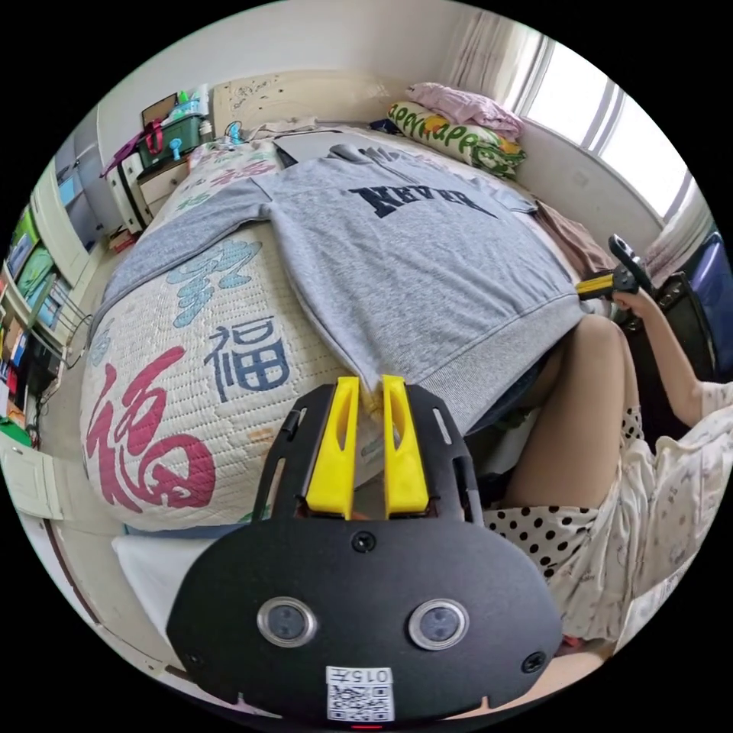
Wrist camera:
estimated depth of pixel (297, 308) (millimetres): 277
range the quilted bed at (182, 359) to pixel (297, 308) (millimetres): 171
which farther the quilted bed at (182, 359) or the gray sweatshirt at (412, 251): gray sweatshirt
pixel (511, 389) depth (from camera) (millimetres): 312
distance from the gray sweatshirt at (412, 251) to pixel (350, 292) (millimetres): 148
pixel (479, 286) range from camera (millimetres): 322
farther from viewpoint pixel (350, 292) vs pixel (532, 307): pixel (532, 307)
